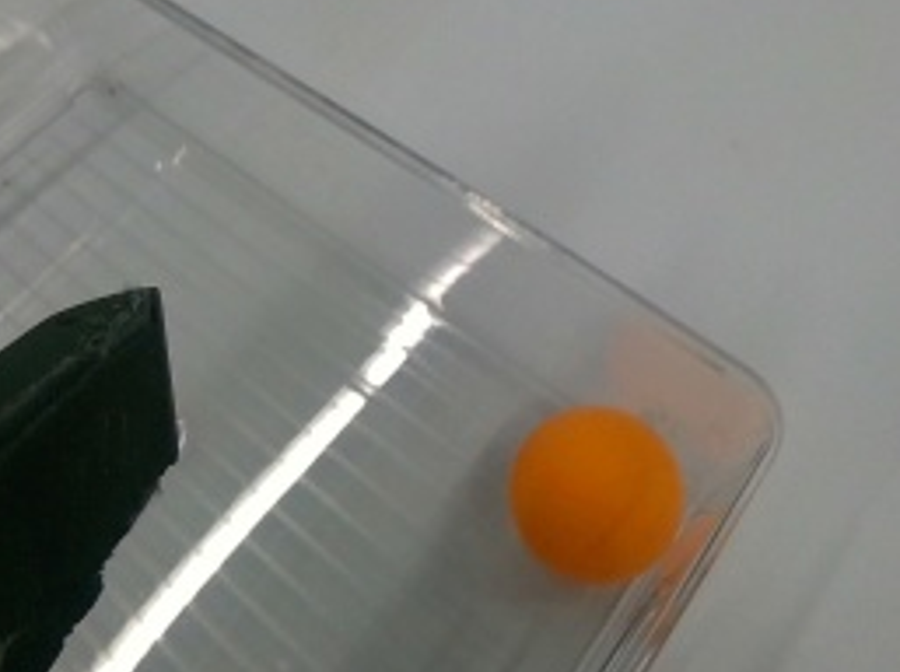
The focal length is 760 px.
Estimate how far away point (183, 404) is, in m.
0.22
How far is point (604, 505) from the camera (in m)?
0.18
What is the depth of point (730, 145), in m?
0.25
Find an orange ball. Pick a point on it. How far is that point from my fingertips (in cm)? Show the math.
Where the fingertips would meet: at (541, 316), depth ≈ 11.4 cm
Orange ball: at (597, 474), depth ≈ 18.1 cm
Ahead = object depth − fingertip depth = 18.1 − 11.4 = 6.7 cm
Right of the fingertips ≈ 1.9 cm
Down from the fingertips ≈ 4.2 cm
Straight-line distance = √(ahead² + right² + down²) = √(6.7² + 1.9² + 4.2²) = 8.1 cm
